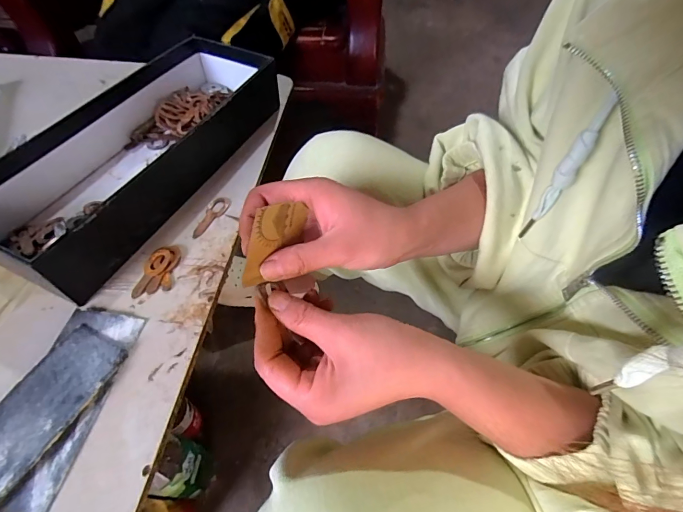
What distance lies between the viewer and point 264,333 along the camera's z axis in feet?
0.768

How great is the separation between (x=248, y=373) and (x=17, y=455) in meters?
0.487

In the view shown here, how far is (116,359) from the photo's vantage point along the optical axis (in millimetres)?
280

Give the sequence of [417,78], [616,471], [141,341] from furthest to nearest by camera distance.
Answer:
[417,78]
[141,341]
[616,471]

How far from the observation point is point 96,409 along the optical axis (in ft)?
0.865

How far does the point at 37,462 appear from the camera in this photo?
23.8cm

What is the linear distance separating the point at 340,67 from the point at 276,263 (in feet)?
2.841

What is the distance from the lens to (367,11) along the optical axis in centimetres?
86.1

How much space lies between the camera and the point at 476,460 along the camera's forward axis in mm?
257

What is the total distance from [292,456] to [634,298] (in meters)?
0.239

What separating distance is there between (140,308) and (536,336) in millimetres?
343

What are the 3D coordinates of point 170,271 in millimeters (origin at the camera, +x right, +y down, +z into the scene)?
(-159, 14, 333)

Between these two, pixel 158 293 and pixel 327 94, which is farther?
pixel 327 94

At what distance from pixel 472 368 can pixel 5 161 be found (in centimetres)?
43.0

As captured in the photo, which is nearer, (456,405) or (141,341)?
(456,405)

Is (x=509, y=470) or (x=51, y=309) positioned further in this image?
(x=51, y=309)

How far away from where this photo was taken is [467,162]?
0.378 metres

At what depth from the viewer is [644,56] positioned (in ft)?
0.632

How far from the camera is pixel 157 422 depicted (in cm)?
26.0

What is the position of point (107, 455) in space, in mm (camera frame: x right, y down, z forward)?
(-160, 137, 246)

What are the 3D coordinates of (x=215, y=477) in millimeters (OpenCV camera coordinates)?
(-212, 372, 605)

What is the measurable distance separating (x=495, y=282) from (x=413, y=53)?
135.3 cm

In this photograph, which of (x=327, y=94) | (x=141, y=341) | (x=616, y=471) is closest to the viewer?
(x=616, y=471)
